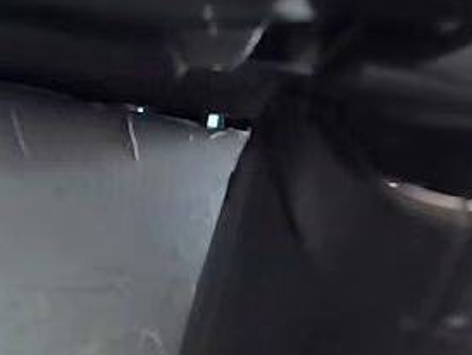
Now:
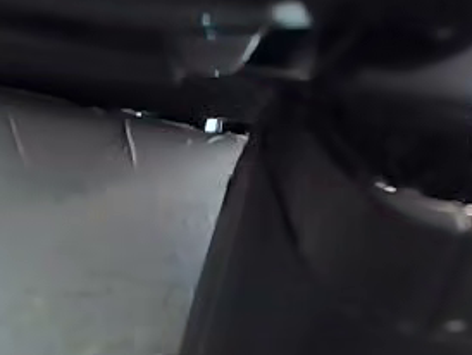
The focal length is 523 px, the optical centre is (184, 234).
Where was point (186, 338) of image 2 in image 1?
on the gripper
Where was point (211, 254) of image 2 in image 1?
on the gripper
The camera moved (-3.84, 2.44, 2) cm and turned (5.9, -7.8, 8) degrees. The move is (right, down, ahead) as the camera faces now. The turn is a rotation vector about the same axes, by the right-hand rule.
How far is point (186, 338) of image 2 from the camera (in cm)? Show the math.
Same point in image 1: it moves with the camera, so can't triangulate
Depth: about 7.3 cm
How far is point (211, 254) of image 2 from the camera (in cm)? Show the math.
Same point in image 1: it moves with the camera, so can't triangulate
Depth: about 6.9 cm
